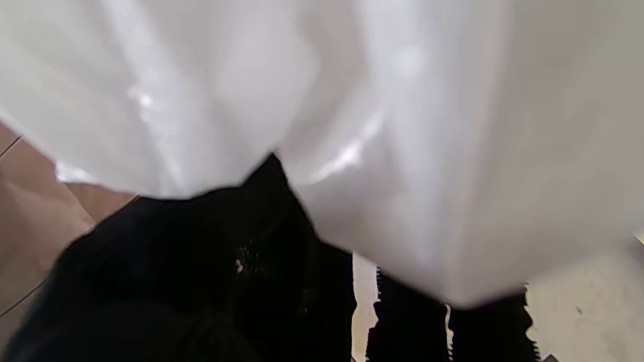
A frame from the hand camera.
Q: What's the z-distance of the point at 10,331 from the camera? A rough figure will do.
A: around 53 cm
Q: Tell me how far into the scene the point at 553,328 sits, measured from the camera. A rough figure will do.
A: around 51 cm
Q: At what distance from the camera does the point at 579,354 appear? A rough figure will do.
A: around 51 cm
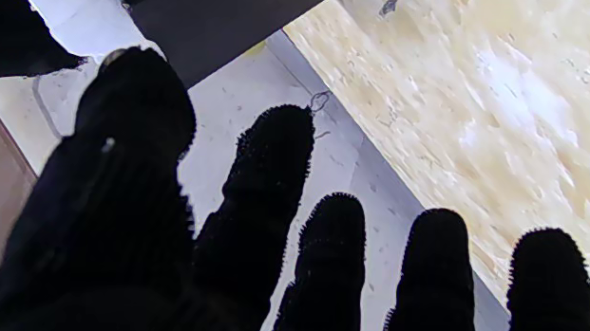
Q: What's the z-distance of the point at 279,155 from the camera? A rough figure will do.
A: around 13 cm
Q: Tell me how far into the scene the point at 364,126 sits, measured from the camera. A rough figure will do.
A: around 54 cm
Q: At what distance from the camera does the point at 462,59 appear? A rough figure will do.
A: around 31 cm
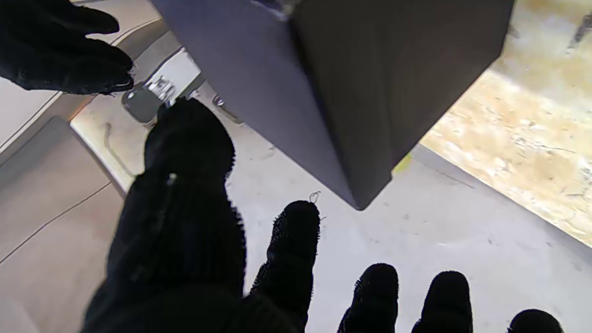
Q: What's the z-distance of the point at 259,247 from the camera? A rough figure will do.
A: around 43 cm
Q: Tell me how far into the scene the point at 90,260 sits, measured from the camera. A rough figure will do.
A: around 51 cm
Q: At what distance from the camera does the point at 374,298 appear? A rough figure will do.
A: around 14 cm
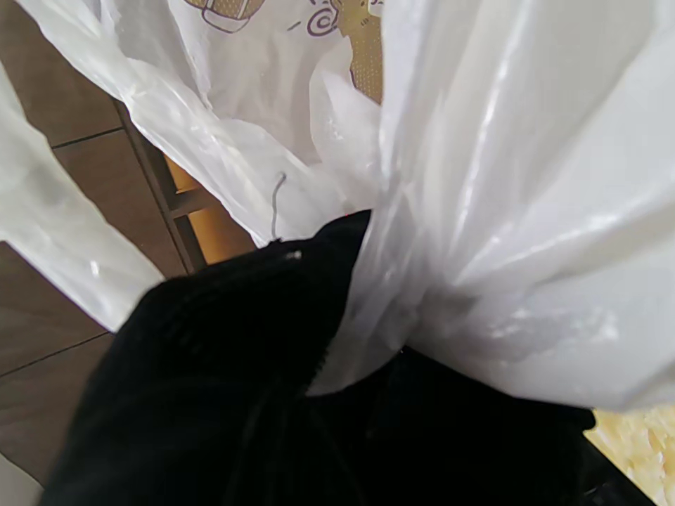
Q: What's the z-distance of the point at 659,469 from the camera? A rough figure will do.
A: around 43 cm
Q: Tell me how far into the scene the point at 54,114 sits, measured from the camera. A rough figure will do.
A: around 36 cm
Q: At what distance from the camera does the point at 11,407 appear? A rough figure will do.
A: around 44 cm
